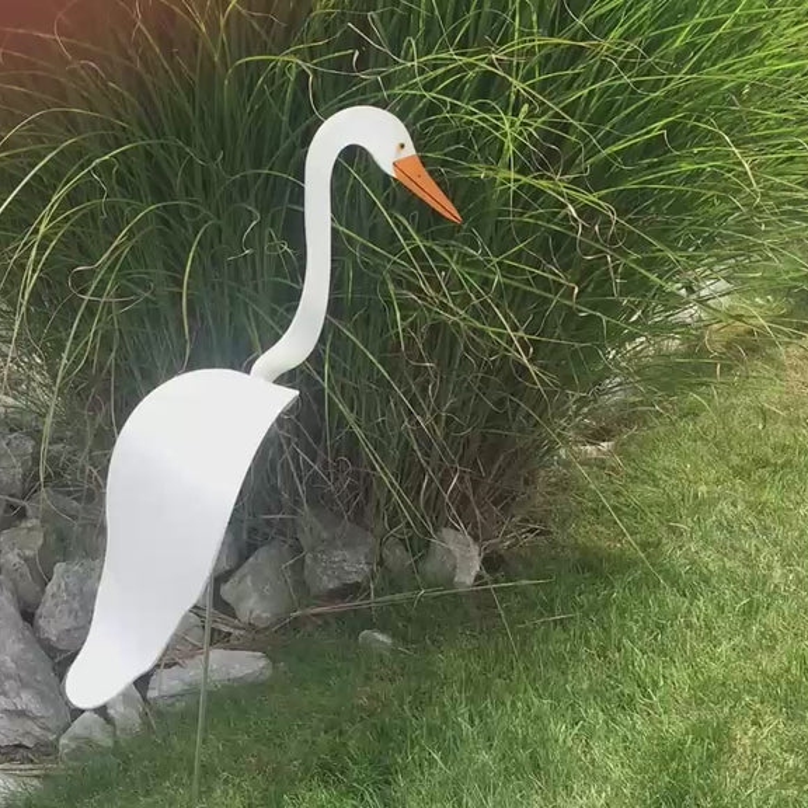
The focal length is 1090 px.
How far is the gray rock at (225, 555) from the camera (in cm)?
133.3
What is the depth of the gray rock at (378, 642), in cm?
123.1
